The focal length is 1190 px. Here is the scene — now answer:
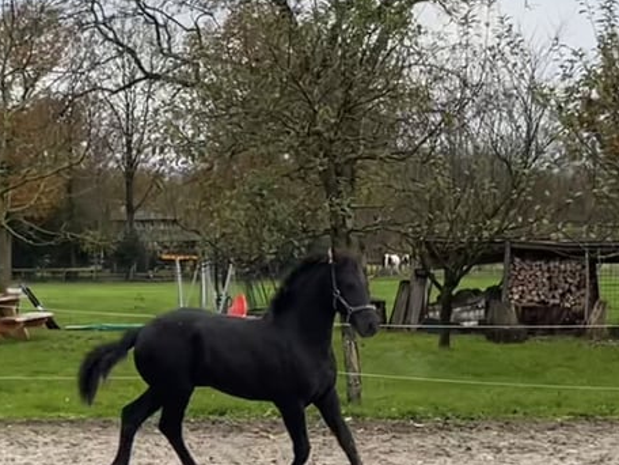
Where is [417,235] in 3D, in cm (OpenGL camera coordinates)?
(142, -5, -1566)

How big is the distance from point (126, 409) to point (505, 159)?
44.4ft

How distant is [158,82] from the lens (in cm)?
2098

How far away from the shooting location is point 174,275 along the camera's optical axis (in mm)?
49665

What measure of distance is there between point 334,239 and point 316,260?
5.51 metres

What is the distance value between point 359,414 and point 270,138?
3.14 m

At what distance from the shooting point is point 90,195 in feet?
173

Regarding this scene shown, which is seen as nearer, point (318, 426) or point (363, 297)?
point (363, 297)

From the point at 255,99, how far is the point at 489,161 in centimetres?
992

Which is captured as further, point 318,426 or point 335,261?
point 318,426

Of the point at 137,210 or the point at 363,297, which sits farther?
the point at 137,210

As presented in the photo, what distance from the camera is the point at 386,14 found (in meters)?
12.7

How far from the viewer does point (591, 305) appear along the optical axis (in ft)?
83.6

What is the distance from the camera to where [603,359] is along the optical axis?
64.0 feet

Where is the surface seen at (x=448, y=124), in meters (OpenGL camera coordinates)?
(1.57, 1.22, -13.48)

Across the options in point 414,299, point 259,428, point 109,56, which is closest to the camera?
point 259,428

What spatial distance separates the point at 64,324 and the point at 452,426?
1481 cm

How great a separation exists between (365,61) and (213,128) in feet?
6.05

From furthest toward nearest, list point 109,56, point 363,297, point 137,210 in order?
point 137,210
point 109,56
point 363,297

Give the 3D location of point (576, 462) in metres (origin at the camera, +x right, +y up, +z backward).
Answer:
(2.21, -1.91, -9.76)

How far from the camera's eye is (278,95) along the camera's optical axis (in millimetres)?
12632

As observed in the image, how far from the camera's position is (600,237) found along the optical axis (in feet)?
51.3

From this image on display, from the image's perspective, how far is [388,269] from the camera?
26914 millimetres
